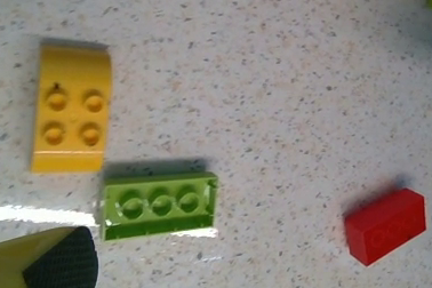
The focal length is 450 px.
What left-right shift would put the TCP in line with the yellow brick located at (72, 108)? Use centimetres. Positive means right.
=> -9.4
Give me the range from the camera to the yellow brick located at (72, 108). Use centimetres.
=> 20.5
